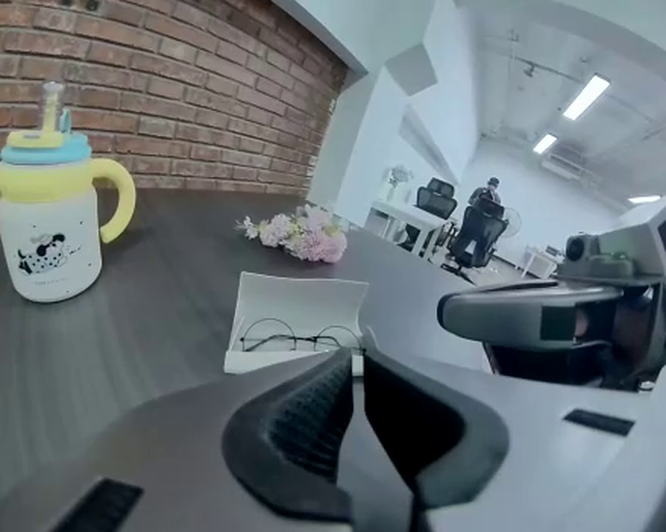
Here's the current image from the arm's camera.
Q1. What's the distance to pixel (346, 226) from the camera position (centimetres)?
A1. 44.2

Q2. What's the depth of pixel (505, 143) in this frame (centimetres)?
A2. 355.0

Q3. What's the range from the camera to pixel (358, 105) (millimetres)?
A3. 940

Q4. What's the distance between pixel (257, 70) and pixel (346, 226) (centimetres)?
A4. 71.7

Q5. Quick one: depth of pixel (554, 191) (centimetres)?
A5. 325.0

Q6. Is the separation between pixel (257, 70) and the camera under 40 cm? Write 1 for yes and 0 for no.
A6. 0

